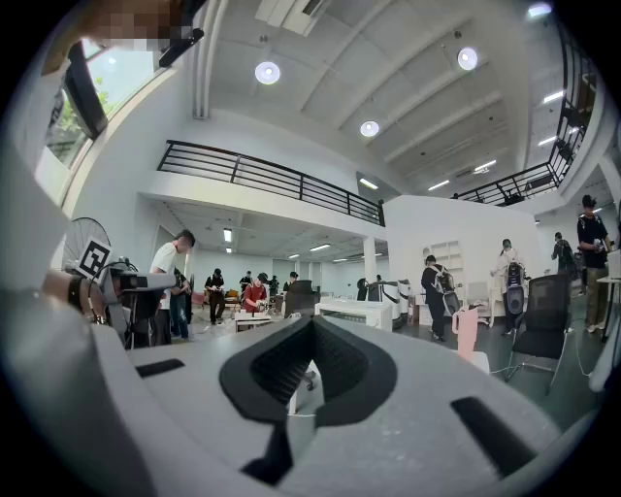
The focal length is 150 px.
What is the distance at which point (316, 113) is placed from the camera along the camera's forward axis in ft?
12.759

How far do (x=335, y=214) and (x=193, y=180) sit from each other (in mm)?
3189

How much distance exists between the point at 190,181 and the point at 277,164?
1.948m

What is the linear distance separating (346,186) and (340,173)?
516 millimetres

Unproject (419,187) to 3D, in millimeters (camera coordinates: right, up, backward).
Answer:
(5589, 2889, -6248)

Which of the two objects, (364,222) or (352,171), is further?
(352,171)

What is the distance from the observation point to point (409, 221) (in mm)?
3834

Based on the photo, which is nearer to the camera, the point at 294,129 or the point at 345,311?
the point at 345,311

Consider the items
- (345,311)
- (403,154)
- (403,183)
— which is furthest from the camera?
(403,183)

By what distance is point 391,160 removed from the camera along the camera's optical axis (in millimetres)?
5266

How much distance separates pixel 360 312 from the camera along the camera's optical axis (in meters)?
0.718

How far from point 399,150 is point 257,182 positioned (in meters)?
5.569

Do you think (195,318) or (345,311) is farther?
(195,318)

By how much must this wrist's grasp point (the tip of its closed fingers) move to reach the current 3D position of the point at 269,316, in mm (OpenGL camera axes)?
(-751, -1261, -2286)

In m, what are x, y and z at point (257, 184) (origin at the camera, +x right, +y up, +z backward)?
(-1.200, 1.308, -3.002)

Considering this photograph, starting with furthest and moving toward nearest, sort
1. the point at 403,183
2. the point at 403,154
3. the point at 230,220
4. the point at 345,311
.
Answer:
the point at 403,183
the point at 403,154
the point at 230,220
the point at 345,311

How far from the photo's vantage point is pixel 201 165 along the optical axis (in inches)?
95.19

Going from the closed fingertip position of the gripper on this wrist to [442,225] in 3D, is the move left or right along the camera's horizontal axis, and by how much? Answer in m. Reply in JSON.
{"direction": "right", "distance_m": 3.372}

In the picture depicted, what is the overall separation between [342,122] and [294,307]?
5.774 meters

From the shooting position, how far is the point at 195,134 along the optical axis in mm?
2443

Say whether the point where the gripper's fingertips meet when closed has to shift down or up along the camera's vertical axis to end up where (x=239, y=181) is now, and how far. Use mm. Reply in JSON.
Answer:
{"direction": "up", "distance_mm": 1399}

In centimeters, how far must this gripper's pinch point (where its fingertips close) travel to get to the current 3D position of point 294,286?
189.5

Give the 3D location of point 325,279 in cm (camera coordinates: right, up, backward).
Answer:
(76.2, -193.3, -777.7)

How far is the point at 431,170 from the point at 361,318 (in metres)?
7.722

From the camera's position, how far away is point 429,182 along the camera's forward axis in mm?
5752

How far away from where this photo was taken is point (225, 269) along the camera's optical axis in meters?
6.364

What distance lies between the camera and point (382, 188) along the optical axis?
5.805 metres
